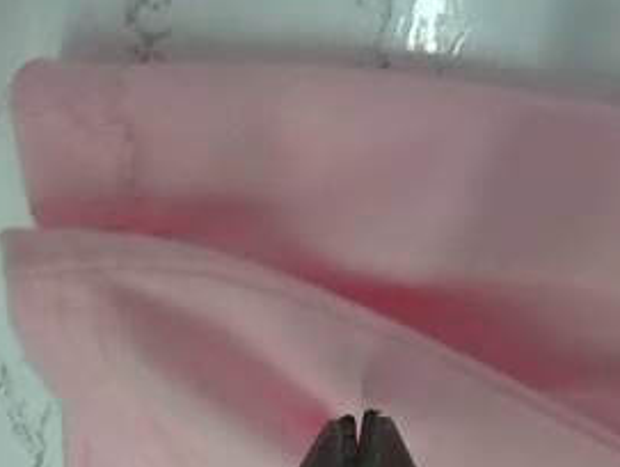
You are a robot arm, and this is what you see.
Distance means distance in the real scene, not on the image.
Q: distance between point (131, 19) and point (380, 58)? No need to be exact.
5 cm

What depth would a depth sensor at the camera report for point (99, 220)? No need to be exact.
17 cm

Point (99, 220) is how far from point (188, 440)? No need to be exact.
4 cm

